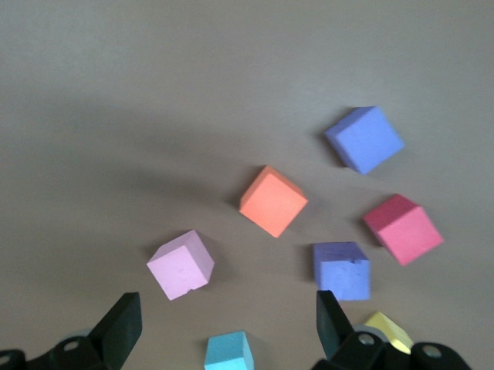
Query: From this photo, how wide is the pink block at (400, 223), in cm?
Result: 6.4
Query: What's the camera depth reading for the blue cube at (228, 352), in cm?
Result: 43.9
